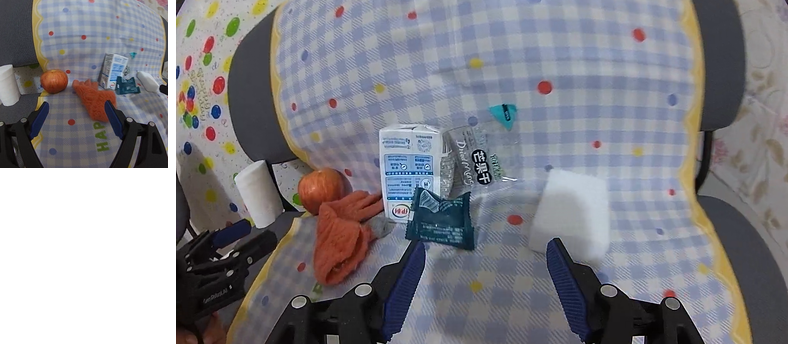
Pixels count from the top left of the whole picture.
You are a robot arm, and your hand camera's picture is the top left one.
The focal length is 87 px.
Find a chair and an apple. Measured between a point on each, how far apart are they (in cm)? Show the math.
Chair: pixel (10, 31), depth: about 15.8 cm
Apple: pixel (54, 81), depth: about 22.6 cm
Offset across the image: about 18.2 cm
Depth offset = 22.6 - 15.8 = 6.8 cm
Straight-line distance = sqrt(offset across the image^2 + depth offset^2) = sqrt(18.2^2 + 6.8^2) = 19.4 cm
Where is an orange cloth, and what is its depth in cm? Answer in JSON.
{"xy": [93, 98], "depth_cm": 18.4}
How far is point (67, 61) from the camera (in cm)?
25.1
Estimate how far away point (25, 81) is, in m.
0.400
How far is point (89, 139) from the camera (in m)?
0.140
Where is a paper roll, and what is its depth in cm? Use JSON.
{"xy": [4, 85], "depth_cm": 16.8}
